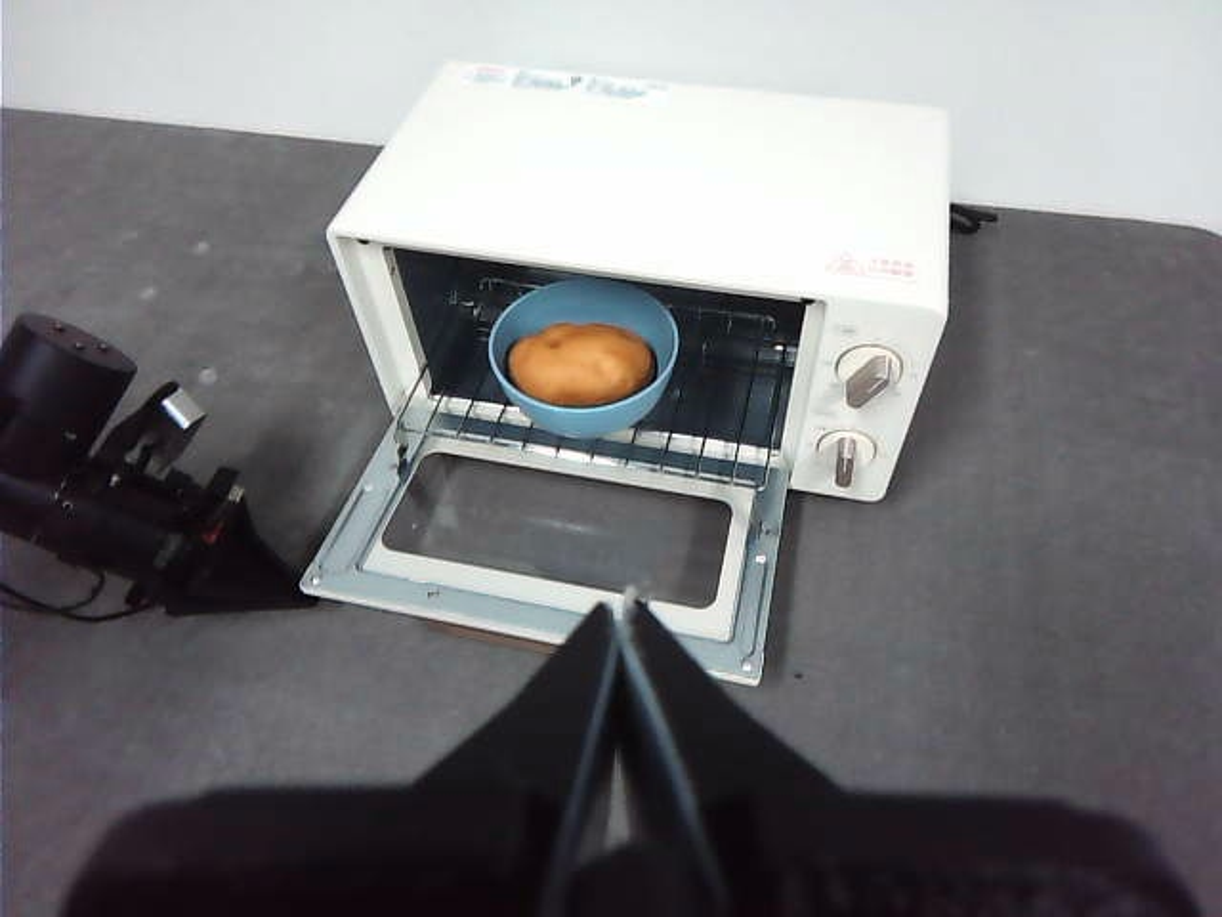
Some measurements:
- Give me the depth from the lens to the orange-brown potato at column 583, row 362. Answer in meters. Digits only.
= 0.526
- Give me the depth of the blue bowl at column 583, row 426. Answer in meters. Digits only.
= 0.527
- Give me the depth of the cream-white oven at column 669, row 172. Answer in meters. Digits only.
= 0.534
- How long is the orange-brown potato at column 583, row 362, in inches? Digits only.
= 3.7
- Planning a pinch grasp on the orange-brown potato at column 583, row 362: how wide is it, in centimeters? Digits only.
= 5.1
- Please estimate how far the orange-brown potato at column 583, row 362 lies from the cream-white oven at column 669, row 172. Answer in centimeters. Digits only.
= 12.9
